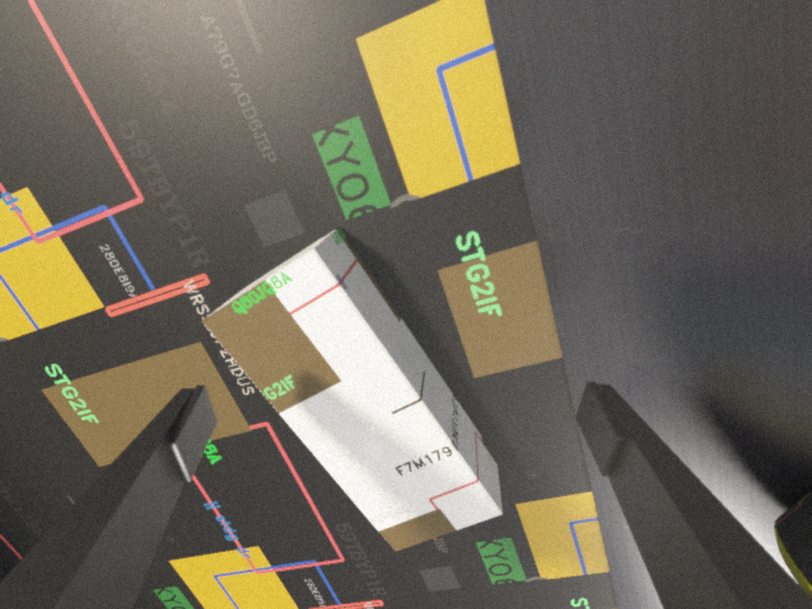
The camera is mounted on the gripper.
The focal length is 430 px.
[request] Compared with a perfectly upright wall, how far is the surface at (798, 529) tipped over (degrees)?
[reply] 22
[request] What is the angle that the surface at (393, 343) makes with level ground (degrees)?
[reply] 90
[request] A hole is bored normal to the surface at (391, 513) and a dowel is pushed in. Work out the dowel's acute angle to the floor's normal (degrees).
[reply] 0
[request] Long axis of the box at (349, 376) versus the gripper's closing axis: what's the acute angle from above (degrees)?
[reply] 57
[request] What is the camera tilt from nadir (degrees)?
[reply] 24
